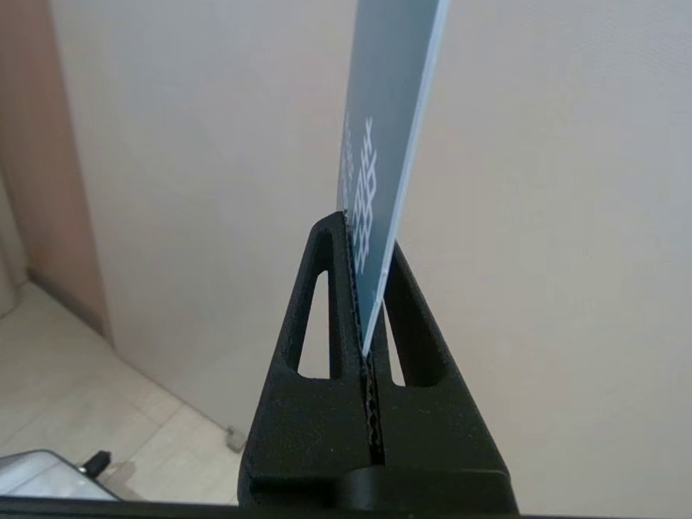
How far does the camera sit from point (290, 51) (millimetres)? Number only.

428

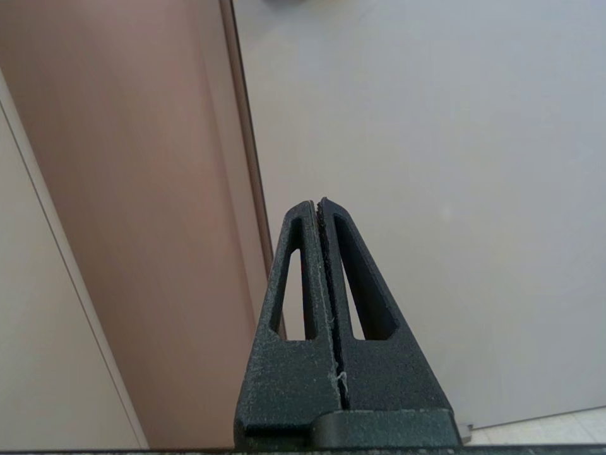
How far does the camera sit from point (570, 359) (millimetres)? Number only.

793

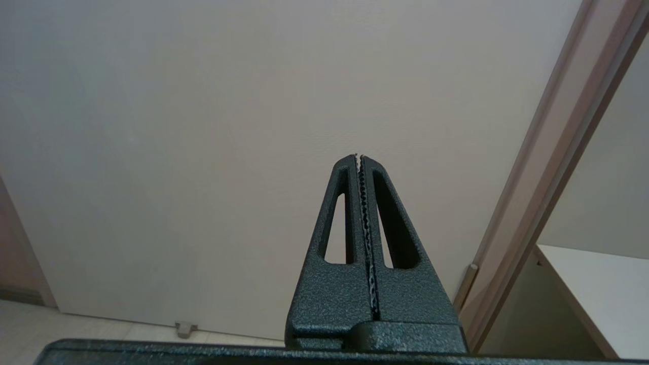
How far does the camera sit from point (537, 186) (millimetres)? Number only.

549

